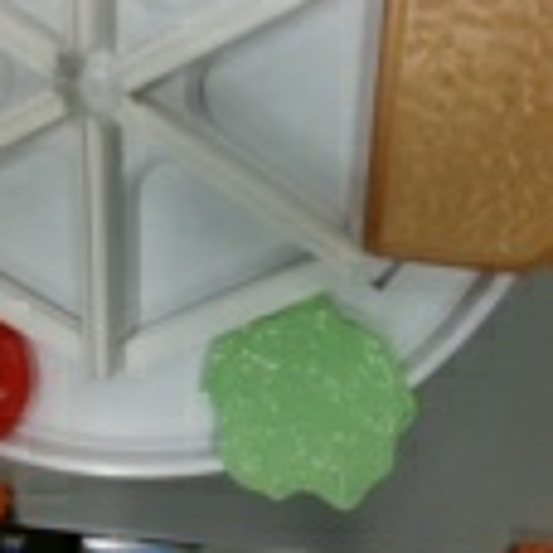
- Camera-wise, the spot at 240,21 or the spot at 196,177, which is closer? Tell me briefly.
- The spot at 240,21 is in front.
- Quick one: depth of the spot at 472,220? (in centimetres) Round it. Tell me briefly.
- Around 21 cm.
- Estimate the distance from the camera to the spot at 390,46. (in centimetres) Round it. Tell me briefly.
- 20 cm, roughly.
- In the actual world, the spot at 240,21 is how far from the spot at 240,468? (in centimetres) Round it. Tell me briefly.
- It comes to 14 cm.
- What's the depth to the spot at 240,468? (in centimetres) Round it. Tell me briefly.
- It's 25 cm away.
